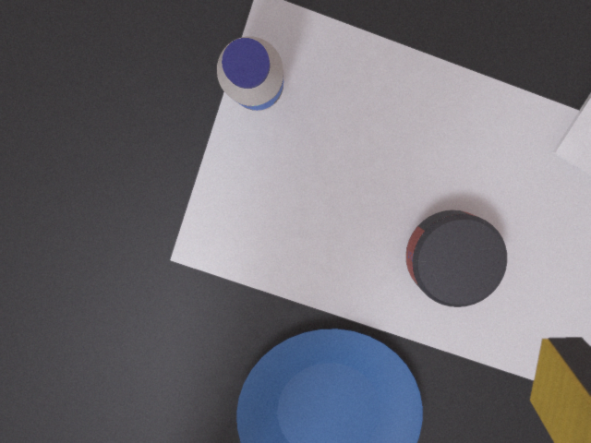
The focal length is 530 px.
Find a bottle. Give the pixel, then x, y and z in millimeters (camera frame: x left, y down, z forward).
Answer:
(251, 72), at (28, -94, 333)

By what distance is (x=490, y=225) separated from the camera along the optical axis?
46.3cm

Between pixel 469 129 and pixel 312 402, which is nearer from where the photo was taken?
pixel 469 129

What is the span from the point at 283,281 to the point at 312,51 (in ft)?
0.69

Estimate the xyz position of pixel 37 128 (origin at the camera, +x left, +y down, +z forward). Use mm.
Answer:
(232, -83, 474)

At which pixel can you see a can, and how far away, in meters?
(456,257), 0.464 meters

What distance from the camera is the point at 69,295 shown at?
0.50 metres

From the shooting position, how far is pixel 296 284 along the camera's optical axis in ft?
1.65

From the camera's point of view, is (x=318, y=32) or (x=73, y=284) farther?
(x=73, y=284)

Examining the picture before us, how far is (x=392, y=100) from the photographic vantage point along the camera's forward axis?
476 mm

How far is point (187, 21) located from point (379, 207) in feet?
0.78

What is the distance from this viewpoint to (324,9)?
0.46 m

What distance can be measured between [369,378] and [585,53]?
36.0 centimetres

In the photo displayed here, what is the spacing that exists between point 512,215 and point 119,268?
373mm

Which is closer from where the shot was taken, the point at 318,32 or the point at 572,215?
the point at 318,32

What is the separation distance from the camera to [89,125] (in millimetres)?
474

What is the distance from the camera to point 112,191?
0.48 m

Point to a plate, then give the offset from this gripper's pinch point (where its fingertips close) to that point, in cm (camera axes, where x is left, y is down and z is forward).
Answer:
(330, 393), offset (-4.2, 14.0, 41.8)

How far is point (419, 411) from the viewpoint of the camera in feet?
1.67

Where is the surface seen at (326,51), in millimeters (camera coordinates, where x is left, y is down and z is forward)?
(-27, -151, 468)
